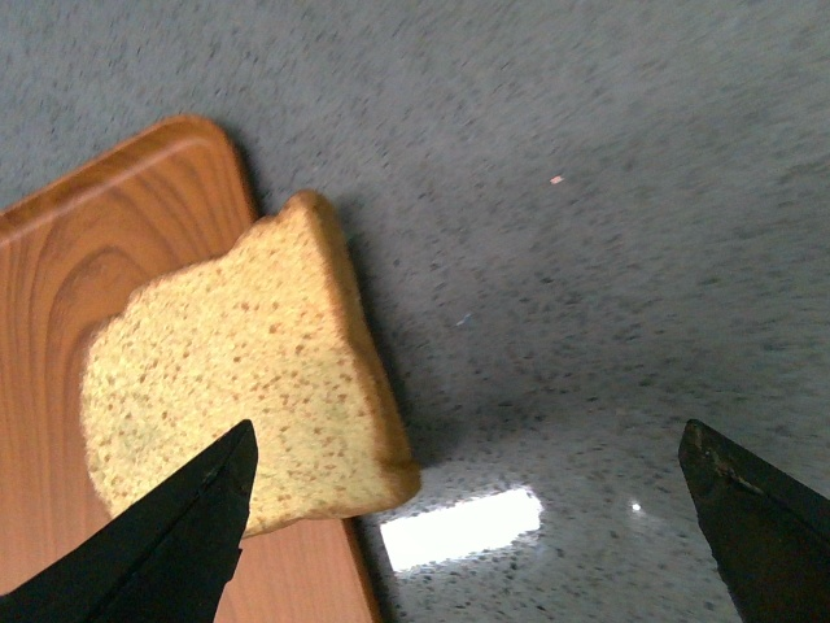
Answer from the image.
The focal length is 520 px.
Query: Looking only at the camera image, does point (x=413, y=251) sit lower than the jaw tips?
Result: No.
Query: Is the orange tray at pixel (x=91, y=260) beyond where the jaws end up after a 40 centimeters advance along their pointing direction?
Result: No.
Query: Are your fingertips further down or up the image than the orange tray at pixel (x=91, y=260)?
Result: Down.
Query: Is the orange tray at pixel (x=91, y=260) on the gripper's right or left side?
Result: left
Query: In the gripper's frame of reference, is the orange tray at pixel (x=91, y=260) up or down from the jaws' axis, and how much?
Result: 3.0 centimeters down.
